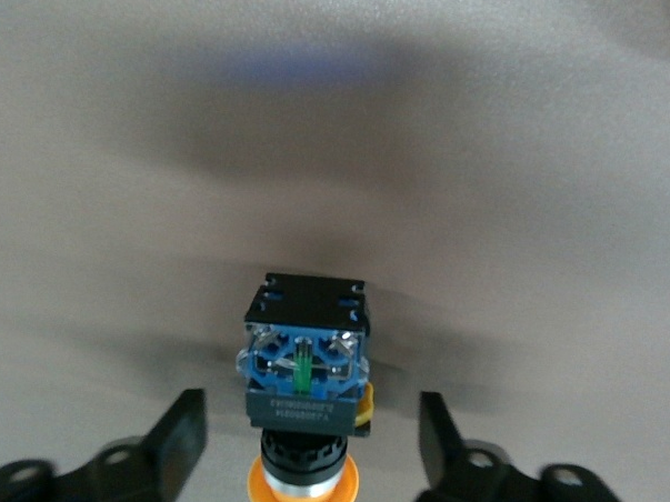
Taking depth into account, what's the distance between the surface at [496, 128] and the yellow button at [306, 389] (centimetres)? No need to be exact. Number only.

9

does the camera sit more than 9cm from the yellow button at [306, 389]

yep

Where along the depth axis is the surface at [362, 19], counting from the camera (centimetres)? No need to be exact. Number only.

11

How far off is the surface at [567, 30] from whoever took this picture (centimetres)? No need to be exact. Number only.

11

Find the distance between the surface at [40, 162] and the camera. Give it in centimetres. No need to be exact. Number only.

13

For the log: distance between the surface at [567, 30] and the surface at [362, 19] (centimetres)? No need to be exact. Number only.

5

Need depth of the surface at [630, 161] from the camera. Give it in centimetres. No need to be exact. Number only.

12

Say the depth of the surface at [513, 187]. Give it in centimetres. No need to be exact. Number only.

12

